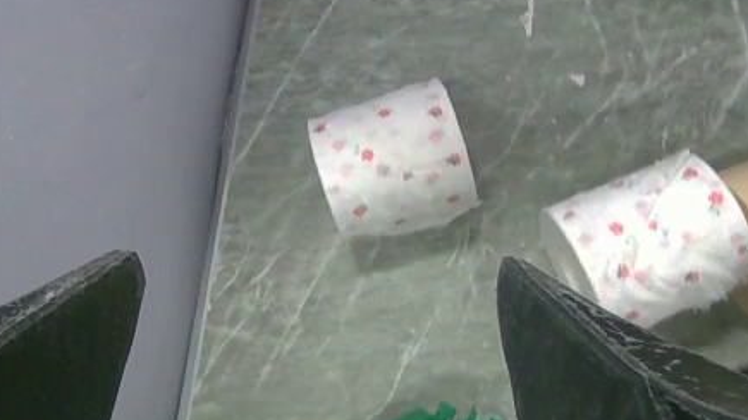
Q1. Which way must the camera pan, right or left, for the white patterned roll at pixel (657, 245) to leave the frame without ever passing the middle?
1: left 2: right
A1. 1: left

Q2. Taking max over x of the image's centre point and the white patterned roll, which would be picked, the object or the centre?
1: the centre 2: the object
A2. 2: the object

